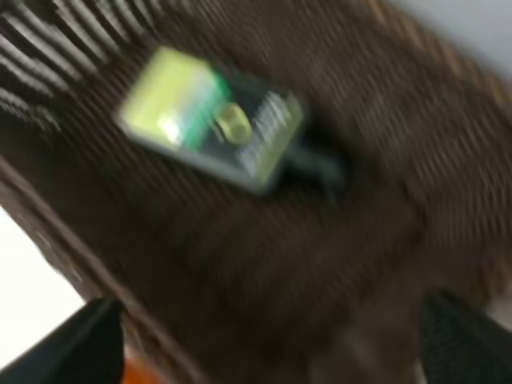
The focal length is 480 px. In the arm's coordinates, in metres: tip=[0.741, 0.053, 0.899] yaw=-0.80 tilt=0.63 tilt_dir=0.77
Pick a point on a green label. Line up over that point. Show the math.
Green label: pixel (212, 120)
Where the gripper would land: (262, 315)
Error right in the picture ≈ -0.029 m
Error up in the picture ≈ 0.119 m
Picture right, in the arm's axes = (cos(yaw), sin(yaw)) = (cos(-0.80), sin(-0.80)) = (0.697, -0.717)
Picture up, in the arm's axes = (-sin(yaw), cos(yaw)) = (0.717, 0.697)
Move = error right * picture right + error up * picture up = -0.029 * (0.697, -0.717) + 0.119 * (0.717, 0.697) = (0.065, 0.104) m
Goal = tip + move = (0.741, 0.053) + (0.065, 0.104) = (0.806, 0.157) m
Length of the move = sqrt(0.065^2 + 0.104^2) = 0.123 m
Lined up before moving (within 0.02 m)? 0.123 >= 0.02, so no
